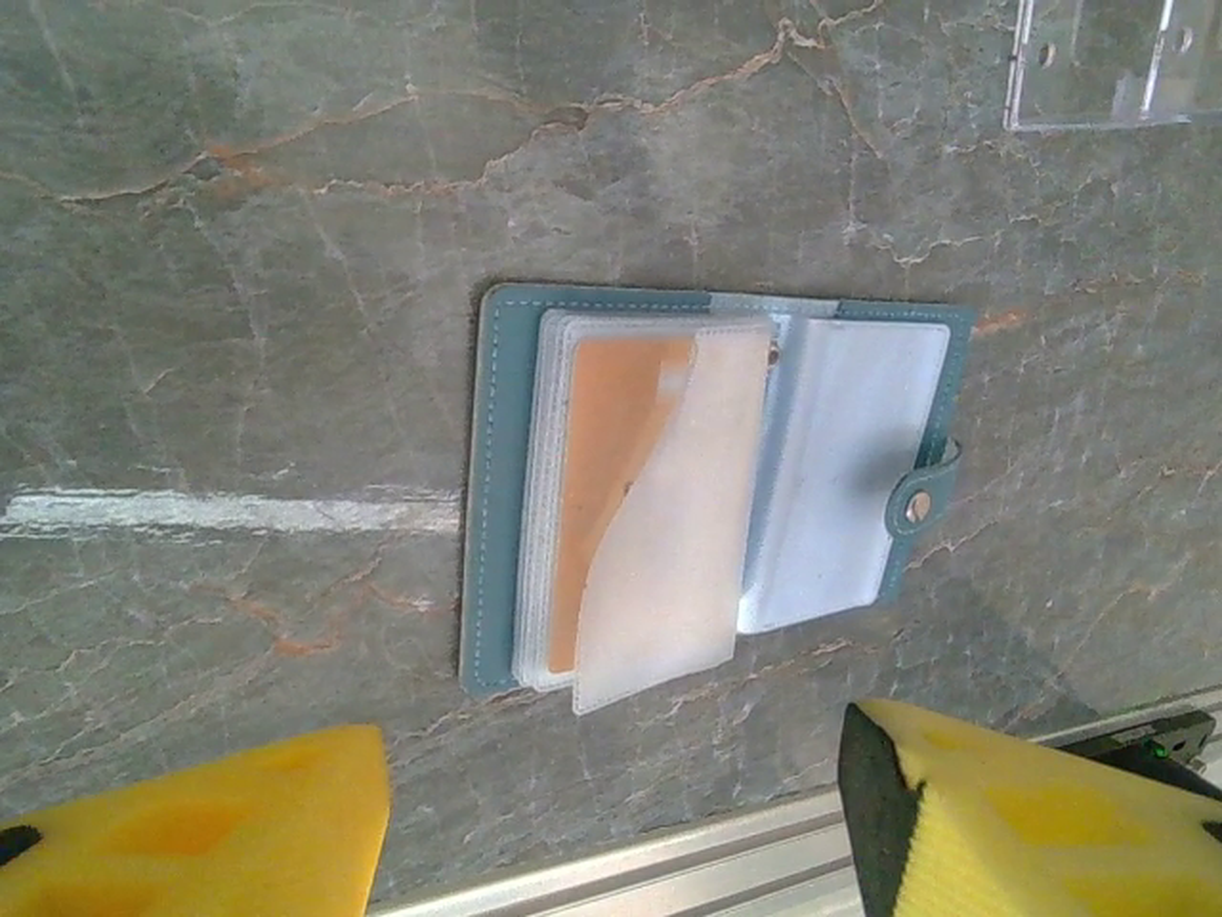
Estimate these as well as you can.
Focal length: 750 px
breadth of the wallet	4.1 in.
